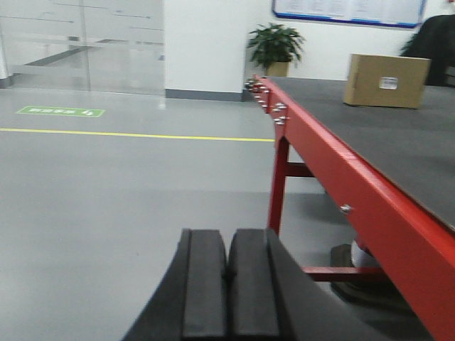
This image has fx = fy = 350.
The longest visible dimension of the brown cardboard package is twenty-one centimetres.
Checking the long bench against the brown cardboard package, the one with less depth is the long bench.
Edge to edge, the brown cardboard package spans thirteen centimetres.
The distance separating the long bench and the brown cardboard package is roughly forty-three centimetres.
